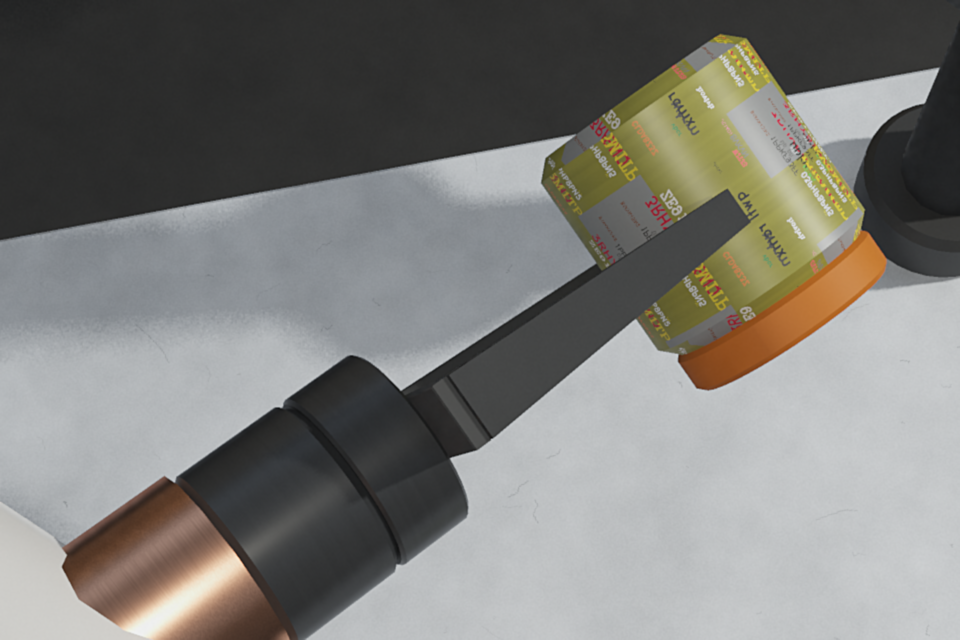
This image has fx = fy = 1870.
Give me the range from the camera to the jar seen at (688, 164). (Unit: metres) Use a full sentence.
Seen from the camera, the jar seen at (688, 164) lies at a depth of 0.585 m.
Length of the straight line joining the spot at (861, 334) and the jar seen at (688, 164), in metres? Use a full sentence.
distance from the spot at (861, 334) to the jar seen at (688, 164) is roughly 0.305 m
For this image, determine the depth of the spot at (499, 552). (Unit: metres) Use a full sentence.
Seen from the camera, the spot at (499, 552) lies at a depth of 0.824 m.
